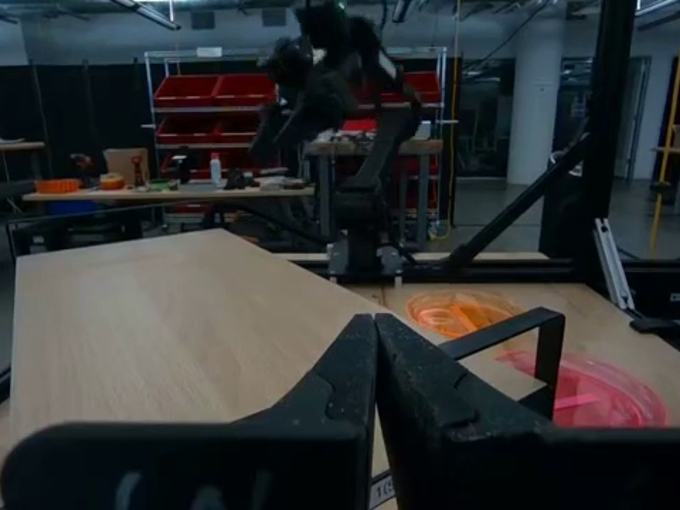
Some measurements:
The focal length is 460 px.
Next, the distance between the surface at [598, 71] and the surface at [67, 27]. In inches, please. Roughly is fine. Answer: 192 in
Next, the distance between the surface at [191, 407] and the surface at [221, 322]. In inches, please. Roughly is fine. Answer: 3 in
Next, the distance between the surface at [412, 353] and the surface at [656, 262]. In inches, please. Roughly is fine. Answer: 34 in
